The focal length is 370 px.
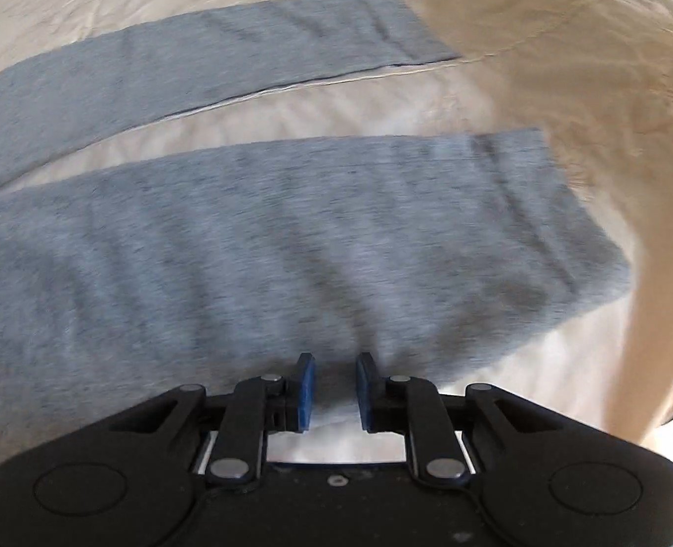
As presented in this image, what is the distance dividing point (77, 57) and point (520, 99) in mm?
391

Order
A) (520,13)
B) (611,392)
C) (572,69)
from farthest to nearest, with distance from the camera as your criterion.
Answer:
(520,13) → (572,69) → (611,392)

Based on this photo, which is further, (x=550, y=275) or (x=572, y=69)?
(x=572, y=69)

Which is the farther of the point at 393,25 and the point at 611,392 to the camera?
the point at 393,25

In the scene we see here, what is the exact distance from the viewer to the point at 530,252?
0.592 ft

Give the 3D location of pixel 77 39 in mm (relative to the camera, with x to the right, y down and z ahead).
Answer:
(-263, -238, 246)

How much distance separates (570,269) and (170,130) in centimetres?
26.5

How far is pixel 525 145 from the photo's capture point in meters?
0.215

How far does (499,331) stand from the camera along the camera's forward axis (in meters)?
0.160

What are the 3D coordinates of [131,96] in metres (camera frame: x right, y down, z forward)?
(-0.158, -0.136, 0.227)

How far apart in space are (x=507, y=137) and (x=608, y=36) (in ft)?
0.556

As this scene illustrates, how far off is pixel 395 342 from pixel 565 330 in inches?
3.72

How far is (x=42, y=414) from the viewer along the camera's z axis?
12.1 cm

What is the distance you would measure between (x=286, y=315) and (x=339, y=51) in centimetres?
23.2

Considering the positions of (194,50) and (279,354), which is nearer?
(279,354)

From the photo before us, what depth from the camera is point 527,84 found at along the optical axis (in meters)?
0.251

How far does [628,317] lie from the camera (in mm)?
175

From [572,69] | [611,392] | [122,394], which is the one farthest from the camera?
[572,69]

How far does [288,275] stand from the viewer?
0.165 meters

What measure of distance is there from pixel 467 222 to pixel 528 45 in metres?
0.221

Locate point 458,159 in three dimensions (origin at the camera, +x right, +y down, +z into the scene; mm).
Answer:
(72, -68, 203)

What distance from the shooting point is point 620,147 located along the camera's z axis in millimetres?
204

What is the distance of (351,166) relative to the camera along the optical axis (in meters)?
0.191
